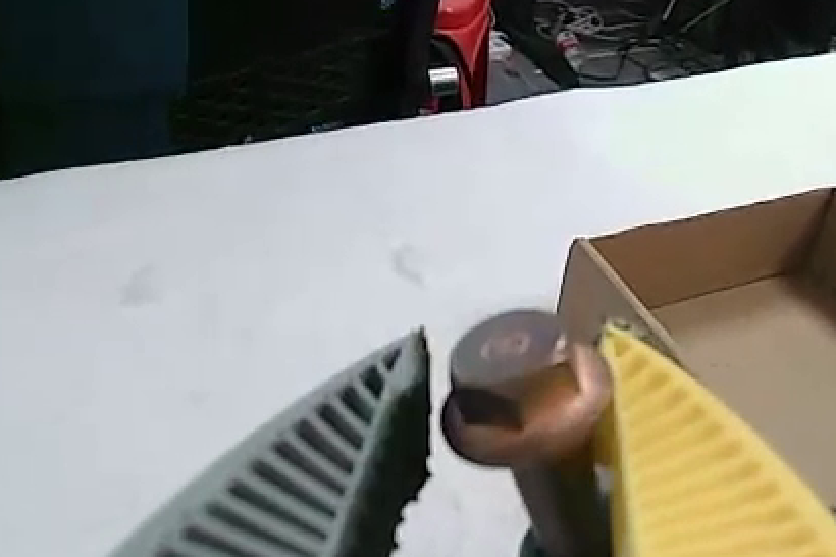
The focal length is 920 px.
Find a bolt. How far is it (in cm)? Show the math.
Position in the image: (529, 390)
Endpoints: (449, 444), (589, 446)
Apparent size = sqrt((589 - 449)^2 + (446 - 444)^2) = 140 px
Actual size: about 1.8 cm
Depth = focal length * actual size / apparent size = 920 * 1.8 / 140 = 11.8 cm
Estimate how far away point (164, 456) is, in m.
0.324
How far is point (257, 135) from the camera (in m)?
0.807
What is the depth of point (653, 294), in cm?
40.6
